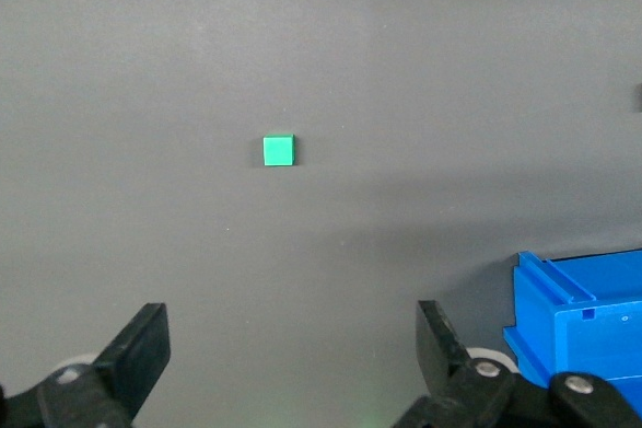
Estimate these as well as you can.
Operator: How far must the fingertips go to be at the green cube @ (279, 146)? (Unit: cm)
Robot: 38.7cm
